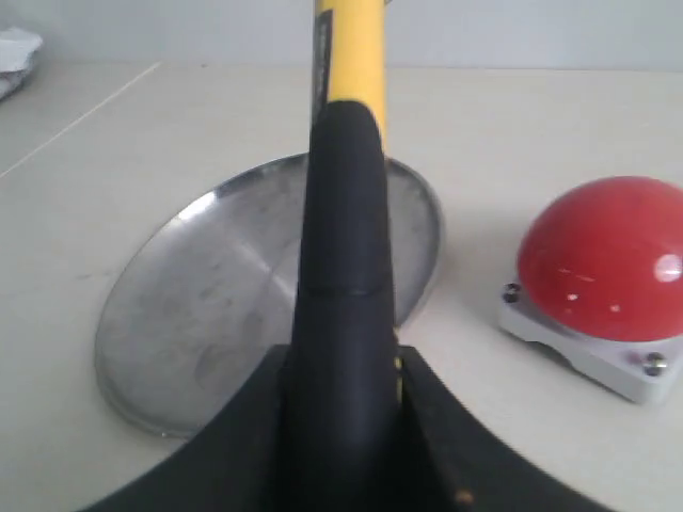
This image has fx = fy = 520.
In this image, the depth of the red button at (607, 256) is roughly 23.5 cm.
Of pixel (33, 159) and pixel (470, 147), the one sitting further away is pixel (33, 159).
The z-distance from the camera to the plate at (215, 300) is 39.1 cm.
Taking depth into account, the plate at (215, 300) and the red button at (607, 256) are 26.5 cm apart.
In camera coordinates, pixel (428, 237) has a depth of 35.3 cm.
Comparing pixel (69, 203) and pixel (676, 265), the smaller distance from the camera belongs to pixel (676, 265).
